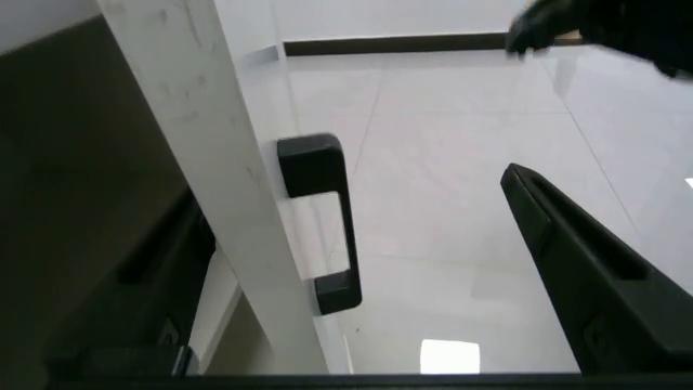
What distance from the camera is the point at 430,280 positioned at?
72.7 centimetres

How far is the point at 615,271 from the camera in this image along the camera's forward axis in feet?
0.28

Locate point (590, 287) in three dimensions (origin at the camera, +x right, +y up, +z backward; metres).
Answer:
(0.059, -0.021, -0.084)

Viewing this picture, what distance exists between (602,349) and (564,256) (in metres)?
0.02

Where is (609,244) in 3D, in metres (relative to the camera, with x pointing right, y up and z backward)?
(0.067, -0.011, -0.089)

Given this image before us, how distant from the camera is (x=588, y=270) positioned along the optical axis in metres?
0.09

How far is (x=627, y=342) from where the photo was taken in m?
0.07

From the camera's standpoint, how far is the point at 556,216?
10.1 centimetres

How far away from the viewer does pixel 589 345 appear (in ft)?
0.28

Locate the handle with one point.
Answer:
(325,222)

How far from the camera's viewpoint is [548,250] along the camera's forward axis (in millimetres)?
102

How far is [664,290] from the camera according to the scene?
77 millimetres
